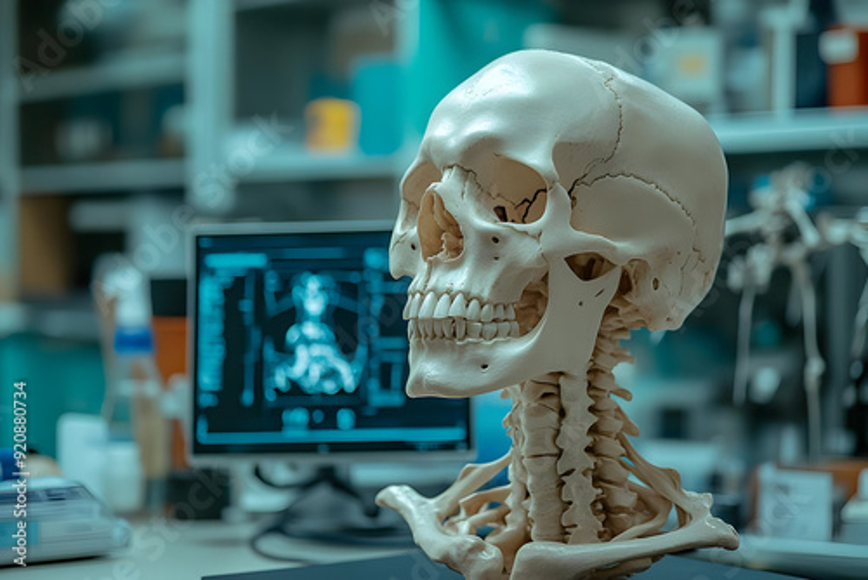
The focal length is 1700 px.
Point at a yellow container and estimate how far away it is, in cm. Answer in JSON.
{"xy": [332, 125], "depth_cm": 391.8}
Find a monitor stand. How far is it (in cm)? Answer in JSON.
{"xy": [335, 513], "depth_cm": 272.3}
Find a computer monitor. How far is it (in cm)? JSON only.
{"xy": [308, 348], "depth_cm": 263.7}
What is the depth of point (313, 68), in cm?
434.7
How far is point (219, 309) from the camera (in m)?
2.64
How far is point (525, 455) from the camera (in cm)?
210.5
